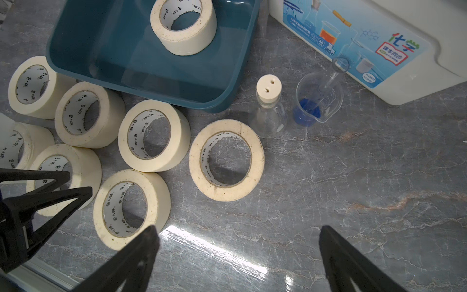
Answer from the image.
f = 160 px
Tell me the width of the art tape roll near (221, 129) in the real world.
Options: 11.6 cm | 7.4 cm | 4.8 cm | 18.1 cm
11.6 cm
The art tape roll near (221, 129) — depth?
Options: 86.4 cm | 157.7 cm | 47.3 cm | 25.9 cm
25.9 cm
